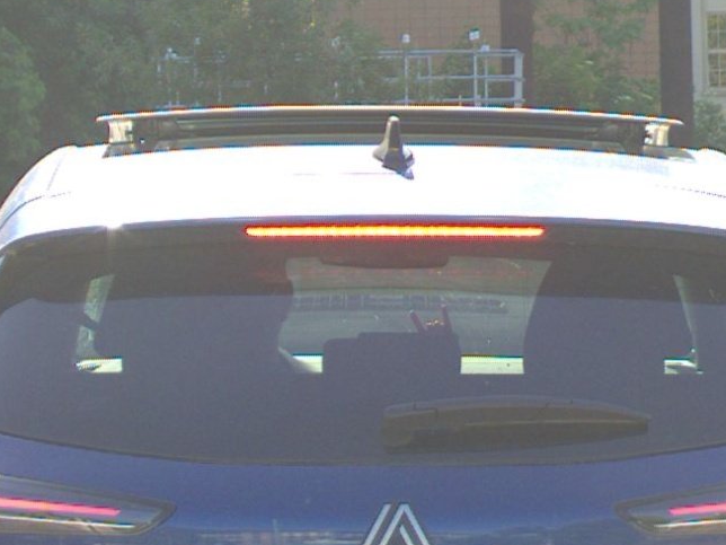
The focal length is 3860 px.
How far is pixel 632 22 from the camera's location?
218 ft

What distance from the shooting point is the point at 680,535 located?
4889mm

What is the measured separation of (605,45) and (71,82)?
1269 centimetres

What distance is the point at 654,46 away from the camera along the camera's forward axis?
66.5 metres

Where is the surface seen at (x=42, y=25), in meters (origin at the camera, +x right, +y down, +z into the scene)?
(-4.58, -3.50, 55.33)

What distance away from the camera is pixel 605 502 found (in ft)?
16.1

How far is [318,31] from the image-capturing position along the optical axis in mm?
42259

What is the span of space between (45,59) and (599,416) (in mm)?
50174

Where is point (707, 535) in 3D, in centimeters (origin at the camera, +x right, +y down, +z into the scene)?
(44, 33, 494)

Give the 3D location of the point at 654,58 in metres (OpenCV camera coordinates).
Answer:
(4.85, -3.55, 64.10)

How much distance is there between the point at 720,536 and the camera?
498 centimetres

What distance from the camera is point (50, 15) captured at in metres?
61.5

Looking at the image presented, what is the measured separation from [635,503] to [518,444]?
168mm

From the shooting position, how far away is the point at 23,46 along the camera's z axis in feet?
180

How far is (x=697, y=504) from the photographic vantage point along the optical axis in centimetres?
495
